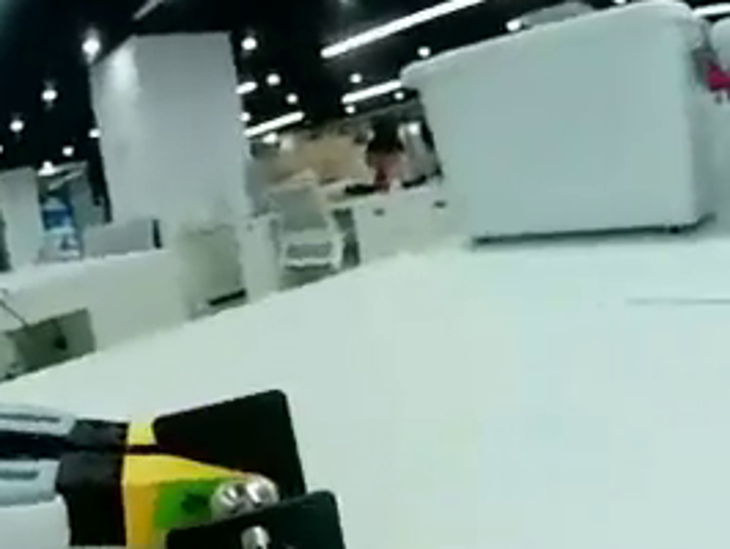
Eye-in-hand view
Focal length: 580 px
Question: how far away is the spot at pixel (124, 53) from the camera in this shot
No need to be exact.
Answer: That's 446 centimeters.

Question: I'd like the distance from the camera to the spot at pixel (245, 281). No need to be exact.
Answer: I'd estimate 366 centimeters.

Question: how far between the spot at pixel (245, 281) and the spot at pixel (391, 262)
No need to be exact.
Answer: It's about 292 centimeters.

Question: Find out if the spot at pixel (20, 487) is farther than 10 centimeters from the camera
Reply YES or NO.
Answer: YES

